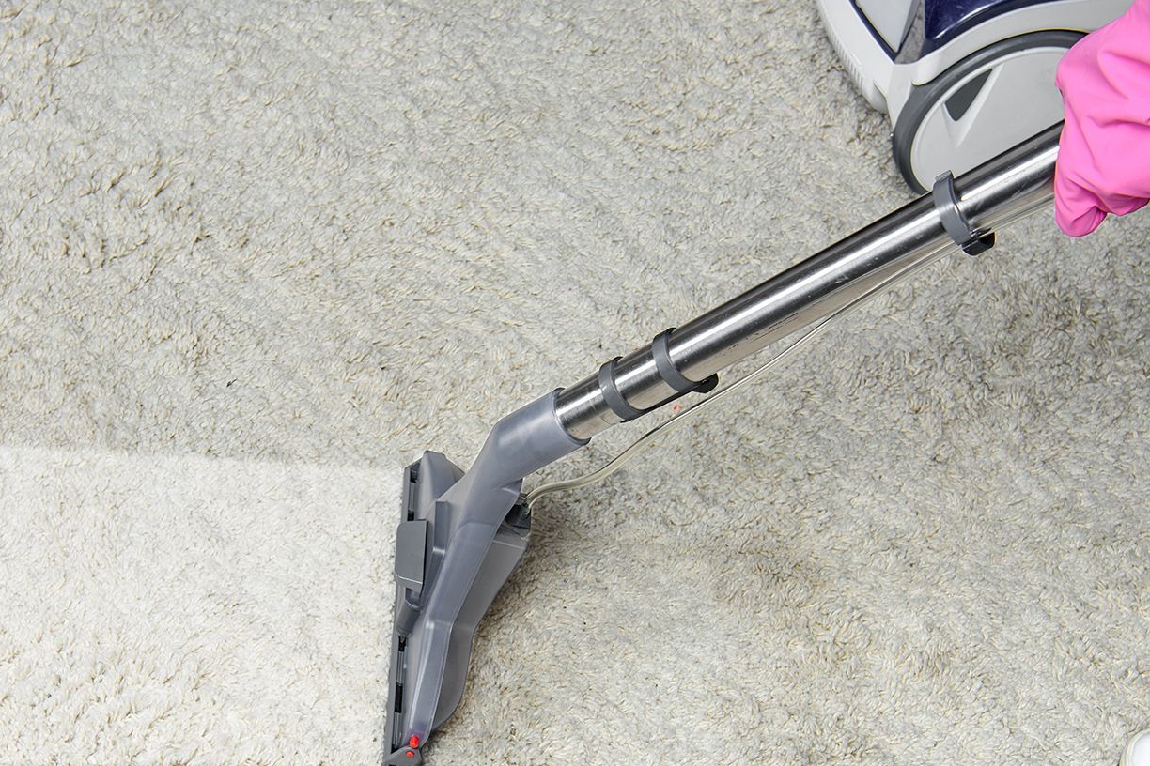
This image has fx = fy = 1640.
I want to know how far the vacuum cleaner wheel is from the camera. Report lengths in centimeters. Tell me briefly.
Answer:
Somewhere near 129 cm.
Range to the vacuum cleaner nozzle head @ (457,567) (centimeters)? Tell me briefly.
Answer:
Roughly 117 cm from the viewpoint.
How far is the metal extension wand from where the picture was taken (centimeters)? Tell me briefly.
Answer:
Depth: 101 cm.
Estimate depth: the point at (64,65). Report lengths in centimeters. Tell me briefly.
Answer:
Around 151 cm.
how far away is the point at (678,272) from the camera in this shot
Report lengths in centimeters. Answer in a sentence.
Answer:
Its depth is about 142 cm.
